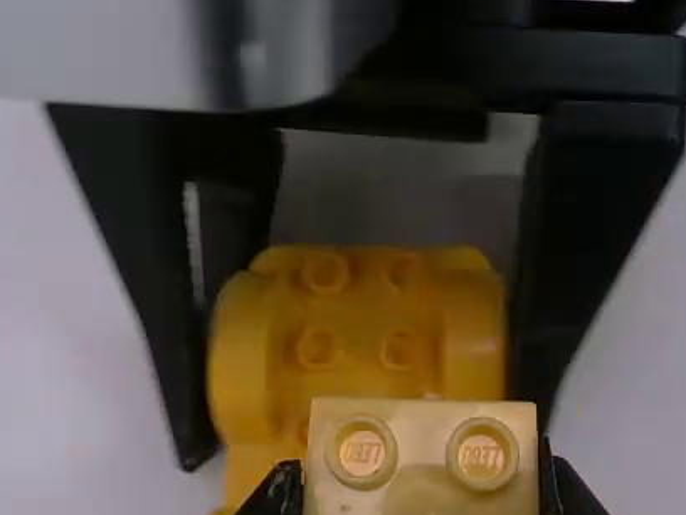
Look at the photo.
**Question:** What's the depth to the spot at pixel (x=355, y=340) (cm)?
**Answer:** It's about 12.3 cm away.

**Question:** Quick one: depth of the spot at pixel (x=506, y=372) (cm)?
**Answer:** 11.5 cm, roughly.

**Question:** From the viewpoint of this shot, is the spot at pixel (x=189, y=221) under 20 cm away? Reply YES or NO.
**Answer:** YES

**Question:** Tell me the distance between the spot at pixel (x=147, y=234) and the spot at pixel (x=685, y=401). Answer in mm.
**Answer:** Around 117 mm, point to point.

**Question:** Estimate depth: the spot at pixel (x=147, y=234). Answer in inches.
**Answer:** It's 4.6 in away.

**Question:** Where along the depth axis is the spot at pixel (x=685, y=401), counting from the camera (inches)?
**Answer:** It's roughly 5.5 in from the lens.

